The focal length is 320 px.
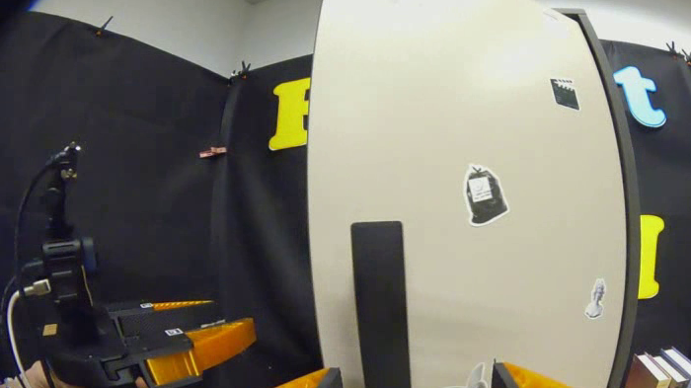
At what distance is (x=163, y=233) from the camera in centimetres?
83.4

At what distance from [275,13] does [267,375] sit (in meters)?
1.865

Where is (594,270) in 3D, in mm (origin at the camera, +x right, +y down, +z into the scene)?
(235, 78, 225)

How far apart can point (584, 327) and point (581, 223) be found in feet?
0.392

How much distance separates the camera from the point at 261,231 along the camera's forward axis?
0.953 m

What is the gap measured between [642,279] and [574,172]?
2.415 feet

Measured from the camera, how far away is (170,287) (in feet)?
2.621

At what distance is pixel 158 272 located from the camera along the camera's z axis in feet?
2.568

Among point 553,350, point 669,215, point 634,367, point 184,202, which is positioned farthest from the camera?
point 184,202

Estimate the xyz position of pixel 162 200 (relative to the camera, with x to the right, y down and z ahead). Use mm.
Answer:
(-566, 6, 859)

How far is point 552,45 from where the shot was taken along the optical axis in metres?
0.256

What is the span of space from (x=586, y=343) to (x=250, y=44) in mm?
1735

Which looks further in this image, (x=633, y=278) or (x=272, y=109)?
(x=272, y=109)

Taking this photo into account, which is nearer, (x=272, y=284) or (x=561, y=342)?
(x=561, y=342)

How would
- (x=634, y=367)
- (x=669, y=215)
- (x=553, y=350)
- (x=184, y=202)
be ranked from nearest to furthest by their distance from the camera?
1. (x=553, y=350)
2. (x=634, y=367)
3. (x=669, y=215)
4. (x=184, y=202)

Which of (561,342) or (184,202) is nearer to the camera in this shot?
(561,342)

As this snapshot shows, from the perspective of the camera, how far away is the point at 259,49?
4.472 ft

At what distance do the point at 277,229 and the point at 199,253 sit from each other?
27.9 centimetres

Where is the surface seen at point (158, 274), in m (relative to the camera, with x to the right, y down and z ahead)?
(-0.558, 0.238, 0.782)

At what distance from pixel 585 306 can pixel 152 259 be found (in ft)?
3.200

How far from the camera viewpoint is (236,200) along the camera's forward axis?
1002mm

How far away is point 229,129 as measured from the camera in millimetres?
1082

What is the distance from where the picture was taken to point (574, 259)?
220 millimetres
